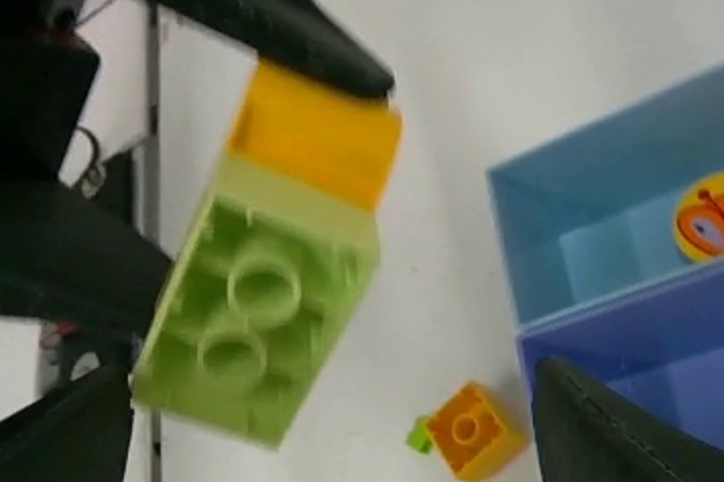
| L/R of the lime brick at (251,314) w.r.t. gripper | Left |
